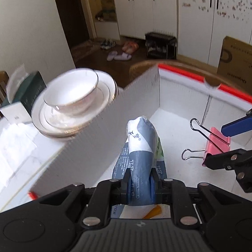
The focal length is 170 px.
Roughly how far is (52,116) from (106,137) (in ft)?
0.558

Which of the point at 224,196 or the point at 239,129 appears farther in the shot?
the point at 239,129

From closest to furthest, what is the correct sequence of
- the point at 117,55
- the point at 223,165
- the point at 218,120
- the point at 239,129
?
the point at 223,165 < the point at 239,129 < the point at 218,120 < the point at 117,55

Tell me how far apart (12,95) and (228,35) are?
176.8 cm

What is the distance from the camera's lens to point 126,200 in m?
0.093

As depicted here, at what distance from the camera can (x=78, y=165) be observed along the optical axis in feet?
0.707

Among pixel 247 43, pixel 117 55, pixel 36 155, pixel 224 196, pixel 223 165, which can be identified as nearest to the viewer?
pixel 224 196

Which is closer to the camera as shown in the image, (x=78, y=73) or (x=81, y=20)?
(x=78, y=73)

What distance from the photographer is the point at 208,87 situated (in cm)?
24.0

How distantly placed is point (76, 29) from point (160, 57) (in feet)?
5.558

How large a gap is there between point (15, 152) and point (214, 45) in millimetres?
1852

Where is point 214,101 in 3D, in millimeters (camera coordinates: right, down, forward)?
(148, -43, 248)

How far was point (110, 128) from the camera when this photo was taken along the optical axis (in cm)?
24.6

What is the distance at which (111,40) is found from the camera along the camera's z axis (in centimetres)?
252.1

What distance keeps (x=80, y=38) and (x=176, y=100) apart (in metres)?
3.007

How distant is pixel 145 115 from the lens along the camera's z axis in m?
0.318

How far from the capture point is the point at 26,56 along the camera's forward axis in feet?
3.034

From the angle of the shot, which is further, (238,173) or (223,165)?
(223,165)

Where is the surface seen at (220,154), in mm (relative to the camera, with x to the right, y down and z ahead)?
(97, 29, 152)

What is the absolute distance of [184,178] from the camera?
24.8 centimetres

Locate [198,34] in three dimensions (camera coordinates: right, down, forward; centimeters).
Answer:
(75.6, -100.6, 147.8)

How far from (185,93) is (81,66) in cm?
216.1

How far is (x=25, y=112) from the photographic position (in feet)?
1.220
